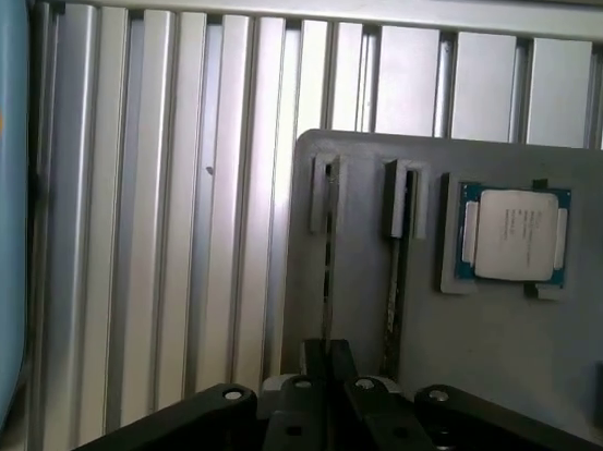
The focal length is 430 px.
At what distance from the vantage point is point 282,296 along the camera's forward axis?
223mm

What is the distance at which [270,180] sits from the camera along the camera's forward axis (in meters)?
0.22

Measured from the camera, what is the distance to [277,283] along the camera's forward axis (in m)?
0.22

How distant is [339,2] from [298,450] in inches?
8.25

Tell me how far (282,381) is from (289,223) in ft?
0.37

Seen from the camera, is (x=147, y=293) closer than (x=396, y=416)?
No

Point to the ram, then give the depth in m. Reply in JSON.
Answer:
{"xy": [328, 282], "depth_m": 0.215}

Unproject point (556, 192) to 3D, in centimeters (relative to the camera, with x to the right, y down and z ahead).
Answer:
(12.1, -1.6, 20.5)

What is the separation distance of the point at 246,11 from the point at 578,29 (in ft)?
0.56

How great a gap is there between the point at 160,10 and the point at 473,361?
0.785 feet

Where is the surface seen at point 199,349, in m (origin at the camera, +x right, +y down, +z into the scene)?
(-0.054, 0.065, 0.223)

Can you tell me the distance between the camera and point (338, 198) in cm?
19.3

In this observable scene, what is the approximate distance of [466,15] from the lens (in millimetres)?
220

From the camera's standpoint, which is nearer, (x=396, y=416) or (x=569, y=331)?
(x=396, y=416)

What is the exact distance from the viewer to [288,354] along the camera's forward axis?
0.717 feet

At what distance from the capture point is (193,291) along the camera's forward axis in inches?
8.77

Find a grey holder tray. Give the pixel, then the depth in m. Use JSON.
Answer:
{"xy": [489, 382], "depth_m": 0.219}

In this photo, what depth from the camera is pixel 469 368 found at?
0.22 m
